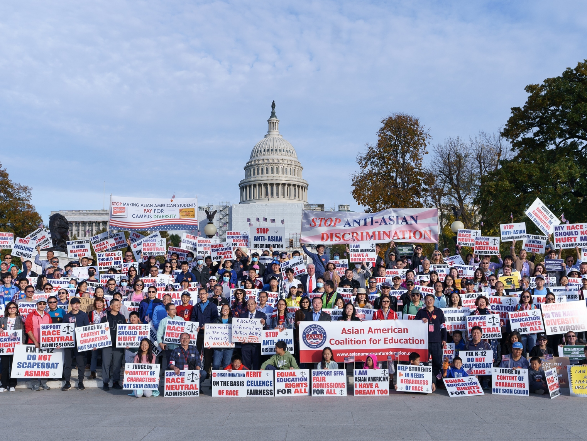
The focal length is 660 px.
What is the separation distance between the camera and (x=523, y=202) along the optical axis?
31.2 metres

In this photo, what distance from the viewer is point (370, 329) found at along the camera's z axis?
442 inches

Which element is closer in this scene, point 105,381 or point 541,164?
point 105,381

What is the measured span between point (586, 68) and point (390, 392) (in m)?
25.6

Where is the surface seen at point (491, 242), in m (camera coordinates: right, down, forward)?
(5.50, 0.61, 18.12)

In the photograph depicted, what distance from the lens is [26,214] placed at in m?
51.0

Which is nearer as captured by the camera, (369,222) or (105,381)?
(105,381)

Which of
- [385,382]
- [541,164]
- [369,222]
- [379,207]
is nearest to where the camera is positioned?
[385,382]

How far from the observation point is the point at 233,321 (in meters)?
11.2

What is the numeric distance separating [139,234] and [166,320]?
12.5 meters

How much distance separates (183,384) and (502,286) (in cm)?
645

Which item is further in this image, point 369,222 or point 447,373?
point 369,222

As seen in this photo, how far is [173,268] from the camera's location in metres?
16.0

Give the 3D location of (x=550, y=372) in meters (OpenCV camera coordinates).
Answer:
(3.98, 2.36, 10.08)

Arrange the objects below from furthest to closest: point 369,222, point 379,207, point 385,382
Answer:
point 379,207, point 369,222, point 385,382

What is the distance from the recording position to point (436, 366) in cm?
1136

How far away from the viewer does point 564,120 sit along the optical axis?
105ft

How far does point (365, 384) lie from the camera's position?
1058cm

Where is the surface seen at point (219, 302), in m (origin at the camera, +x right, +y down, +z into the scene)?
(-1.42, 1.57, 12.67)

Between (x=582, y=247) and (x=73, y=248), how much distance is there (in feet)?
45.8

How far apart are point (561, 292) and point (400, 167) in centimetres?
2579

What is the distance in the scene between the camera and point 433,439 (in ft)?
23.3

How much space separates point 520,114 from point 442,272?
806 inches
